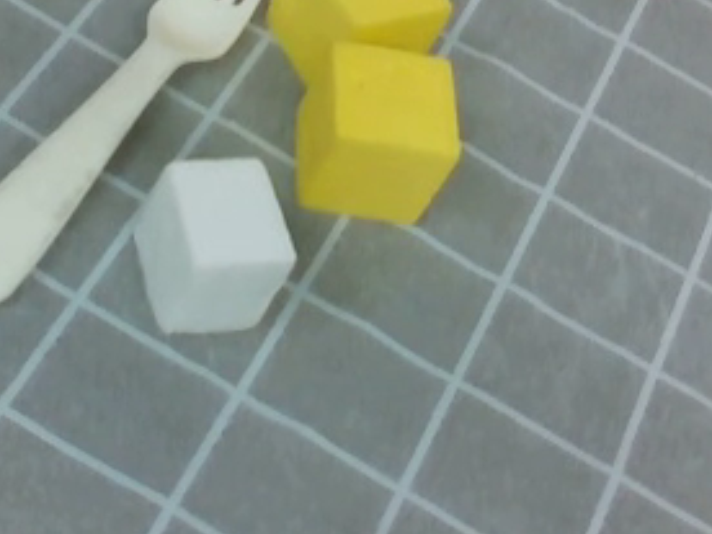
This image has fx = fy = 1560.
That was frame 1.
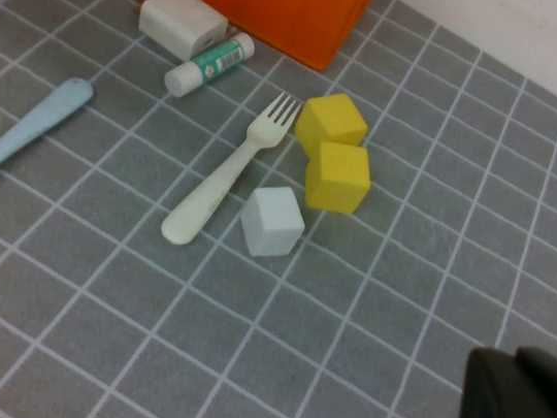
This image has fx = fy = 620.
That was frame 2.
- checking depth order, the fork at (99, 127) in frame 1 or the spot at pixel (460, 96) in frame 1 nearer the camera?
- The fork at (99, 127) in frame 1 is nearer.
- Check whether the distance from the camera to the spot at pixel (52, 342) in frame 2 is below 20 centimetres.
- No.
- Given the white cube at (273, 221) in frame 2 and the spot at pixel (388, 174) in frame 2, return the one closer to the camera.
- Should be the white cube at (273, 221) in frame 2.
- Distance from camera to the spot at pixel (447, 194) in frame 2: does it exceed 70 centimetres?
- No.
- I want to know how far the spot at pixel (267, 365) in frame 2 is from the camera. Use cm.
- The depth is 36.4 centimetres.
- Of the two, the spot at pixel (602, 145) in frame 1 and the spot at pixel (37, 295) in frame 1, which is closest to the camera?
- The spot at pixel (37, 295) in frame 1 sits closer.
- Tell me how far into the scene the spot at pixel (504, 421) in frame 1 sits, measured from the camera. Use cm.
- That's 42.1 centimetres.
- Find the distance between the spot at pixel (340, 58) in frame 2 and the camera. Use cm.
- Depth: 54.6 centimetres.
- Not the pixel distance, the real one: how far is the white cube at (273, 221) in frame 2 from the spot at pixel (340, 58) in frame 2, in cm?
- It comes to 22.3 centimetres.
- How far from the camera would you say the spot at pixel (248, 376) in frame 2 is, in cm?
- 35.7 centimetres, roughly.
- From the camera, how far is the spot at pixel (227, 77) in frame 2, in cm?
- It's roughly 49.1 centimetres from the lens.
